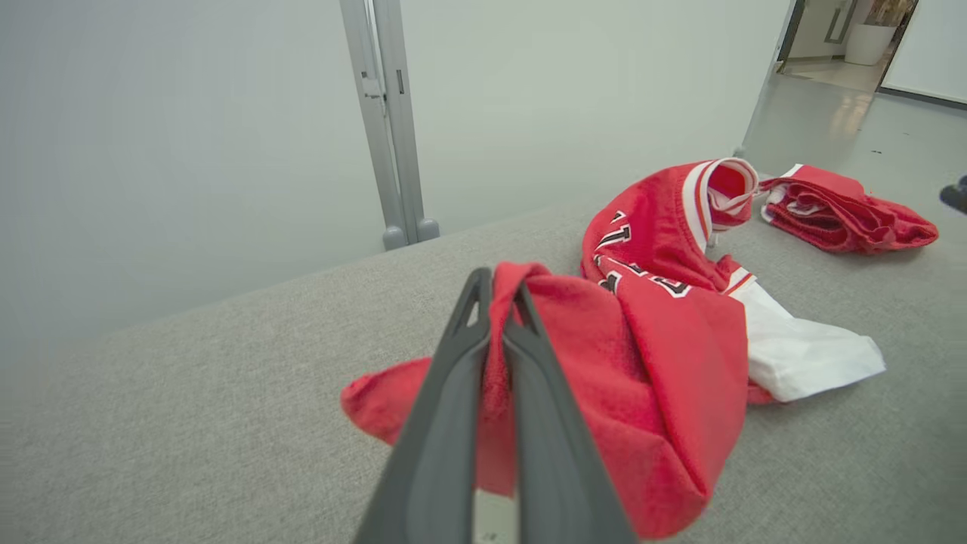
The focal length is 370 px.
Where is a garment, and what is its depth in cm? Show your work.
Location: (820, 208)
Opposite edges: (830, 251), (862, 186)
Apparent span = √((862 - 830)² + (251 - 186)²) = 72 px
Physical span ≈ 7.3 cm
Depth = focal length · physical span / apparent span = 370 · 7.3 / 72 = 37.5 cm
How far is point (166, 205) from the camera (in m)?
0.51
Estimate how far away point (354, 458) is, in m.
0.21
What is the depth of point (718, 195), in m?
0.28
